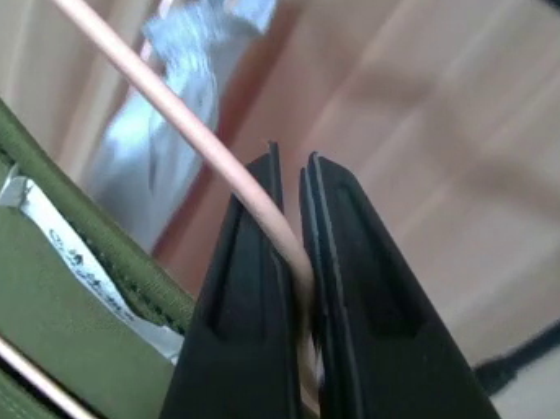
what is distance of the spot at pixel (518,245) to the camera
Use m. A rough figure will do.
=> 0.71 m
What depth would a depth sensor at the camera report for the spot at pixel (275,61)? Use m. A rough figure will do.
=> 0.69 m
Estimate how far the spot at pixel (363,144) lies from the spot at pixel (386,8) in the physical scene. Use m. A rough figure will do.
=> 0.18 m
